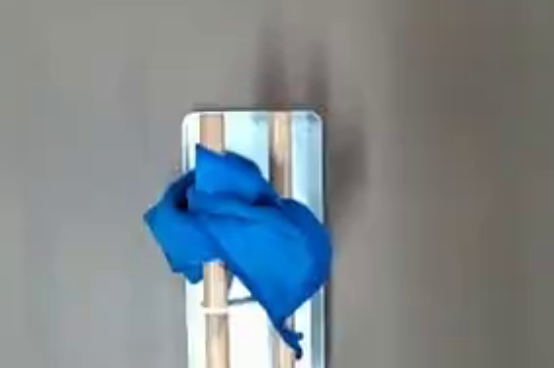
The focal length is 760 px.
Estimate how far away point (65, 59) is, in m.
0.58
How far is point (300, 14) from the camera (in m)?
0.59
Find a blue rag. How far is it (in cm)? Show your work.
Pixel: (220, 212)
Edge pixels: (170, 186), (317, 289)
Span in the image = sqrt((317 - 170)^2 + (289 - 186)^2) = 179 px
Physical span: about 11.0 cm
Distance = focal length * physical span / span in the image = 760 * 11.0 / 179 = 46.7 cm
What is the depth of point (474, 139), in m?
0.60
